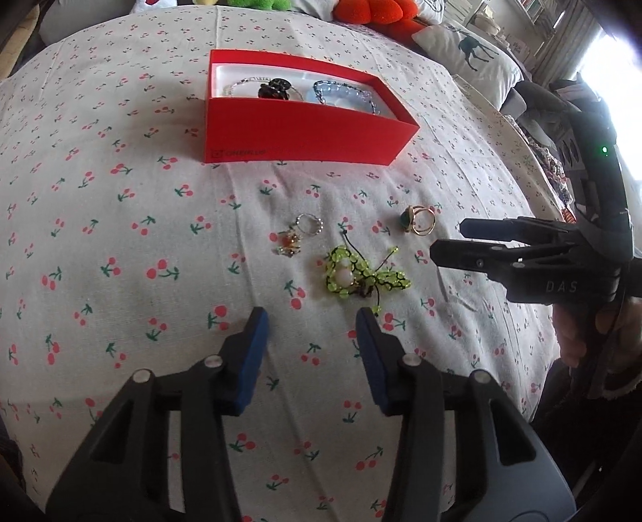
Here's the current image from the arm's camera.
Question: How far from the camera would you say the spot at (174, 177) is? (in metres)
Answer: 0.141 metres

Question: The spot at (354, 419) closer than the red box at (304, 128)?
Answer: yes

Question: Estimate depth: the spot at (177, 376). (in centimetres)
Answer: 7.0 centimetres

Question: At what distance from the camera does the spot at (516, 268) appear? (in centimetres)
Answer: 8.6 centimetres

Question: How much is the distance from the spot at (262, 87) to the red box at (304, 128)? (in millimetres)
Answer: 46 millimetres

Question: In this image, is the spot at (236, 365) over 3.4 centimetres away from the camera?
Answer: yes

